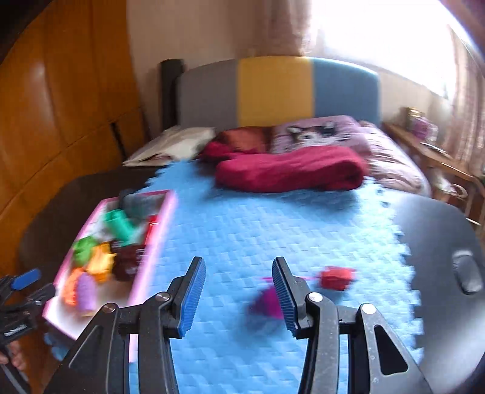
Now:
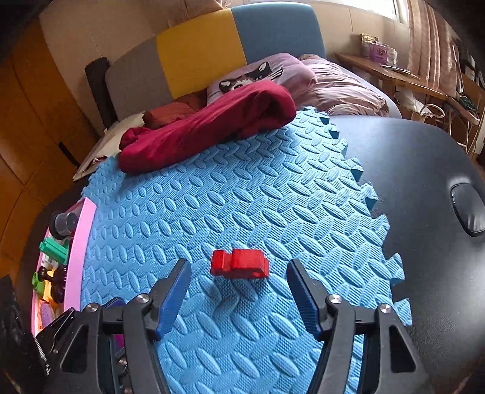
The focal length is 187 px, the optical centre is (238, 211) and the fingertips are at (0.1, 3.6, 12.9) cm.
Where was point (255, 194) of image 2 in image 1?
[327, 237]
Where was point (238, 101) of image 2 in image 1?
[335, 162]
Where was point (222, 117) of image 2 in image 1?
[322, 170]
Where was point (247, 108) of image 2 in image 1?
[339, 170]
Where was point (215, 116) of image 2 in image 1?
[316, 167]
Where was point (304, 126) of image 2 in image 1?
[366, 193]
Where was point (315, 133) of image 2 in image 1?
[373, 201]
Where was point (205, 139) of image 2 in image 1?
[302, 182]
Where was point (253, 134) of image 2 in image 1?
[334, 189]
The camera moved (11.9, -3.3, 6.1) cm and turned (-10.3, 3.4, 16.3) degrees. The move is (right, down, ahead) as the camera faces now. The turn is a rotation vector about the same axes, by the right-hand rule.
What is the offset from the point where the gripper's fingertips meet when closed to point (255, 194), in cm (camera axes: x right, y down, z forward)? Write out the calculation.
Same point in image 1: (327, 237)
Lens distortion: too large to triangulate
Depth by eye ~ 20.9 cm
Right of the camera = (x - centre x) * depth / focal length = (255 - 238) * 20.9 / 187 = 1.9 cm
Down from the camera = (y - centre y) * depth / focal length = (194 - 211) * 20.9 / 187 = -1.9 cm
Offset = (right, down, depth) - fingertips = (1.9, -1.9, 20.9) - (0.1, 3.6, 12.9) = (1.8, -5.5, 8.0) cm
Would closing now pinch that exact spot? no
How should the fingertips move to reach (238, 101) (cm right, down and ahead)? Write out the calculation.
Same point in image 1: (335, 162)
Lens distortion: too large to triangulate
Depth by eye ~ 22.6 cm
Right of the camera ~ 0.1 cm
Down from the camera ~ -15.3 cm
Offset = (right, down, depth) - fingertips = (0.1, -15.3, 22.6) - (0.1, 3.6, 12.9) = (0.0, -18.9, 9.7) cm
Would closing now pinch that exact spot? no
